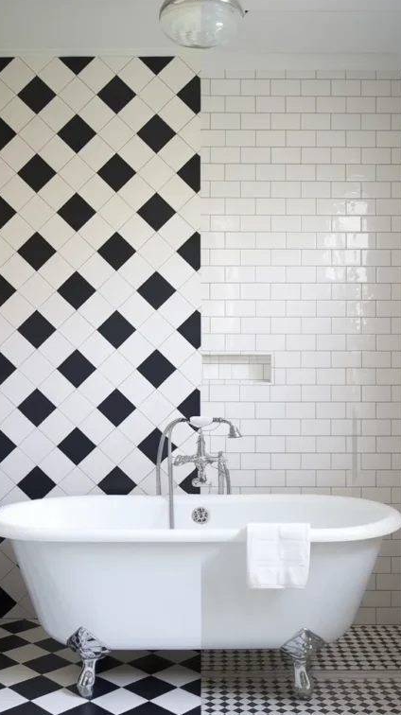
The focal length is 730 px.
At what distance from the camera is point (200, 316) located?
385 centimetres

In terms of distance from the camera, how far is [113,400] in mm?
3829

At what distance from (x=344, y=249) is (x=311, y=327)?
45cm

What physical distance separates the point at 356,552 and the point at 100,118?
2540mm

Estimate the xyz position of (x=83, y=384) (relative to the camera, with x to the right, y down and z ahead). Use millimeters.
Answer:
(-616, 143, 3829)

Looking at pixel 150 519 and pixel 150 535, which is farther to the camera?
pixel 150 519

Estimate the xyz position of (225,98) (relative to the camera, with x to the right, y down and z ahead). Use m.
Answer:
(0.13, -1.36, 3.89)

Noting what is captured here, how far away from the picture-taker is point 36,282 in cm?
385

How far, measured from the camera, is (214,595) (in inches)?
111

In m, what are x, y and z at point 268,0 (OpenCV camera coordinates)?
(0.30, -1.57, 3.28)

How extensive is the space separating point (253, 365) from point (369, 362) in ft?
2.01

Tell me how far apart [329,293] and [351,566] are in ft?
5.13

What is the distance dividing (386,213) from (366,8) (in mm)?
1001

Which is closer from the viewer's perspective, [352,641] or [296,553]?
[296,553]

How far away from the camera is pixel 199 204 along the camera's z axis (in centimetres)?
386

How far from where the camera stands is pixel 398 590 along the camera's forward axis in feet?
12.5

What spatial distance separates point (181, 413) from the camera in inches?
151

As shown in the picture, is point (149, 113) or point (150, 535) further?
point (149, 113)

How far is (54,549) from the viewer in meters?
2.78

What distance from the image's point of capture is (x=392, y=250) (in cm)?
389

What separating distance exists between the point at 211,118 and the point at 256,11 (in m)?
0.63
